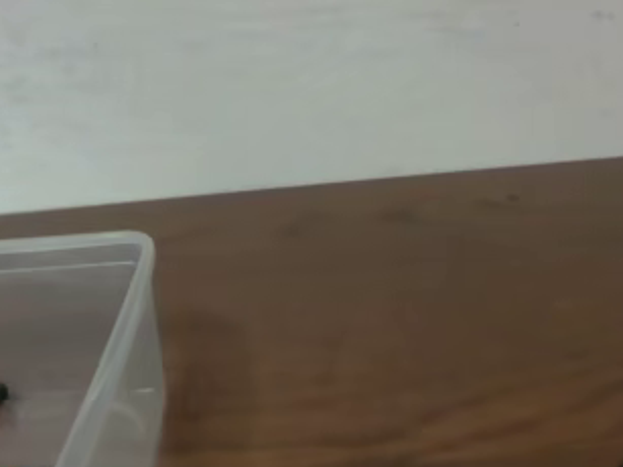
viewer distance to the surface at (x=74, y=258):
0.334 meters
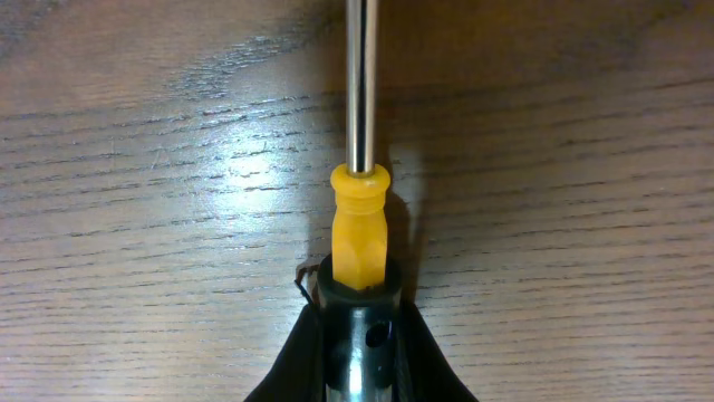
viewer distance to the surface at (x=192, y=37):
0.060 meters
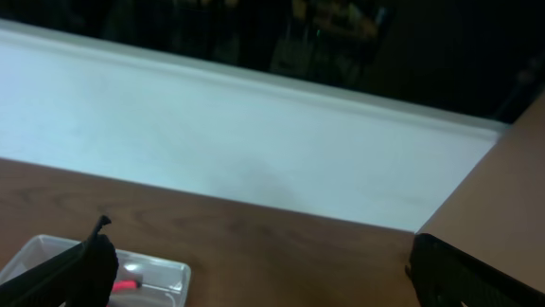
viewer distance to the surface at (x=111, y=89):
0.664 meters
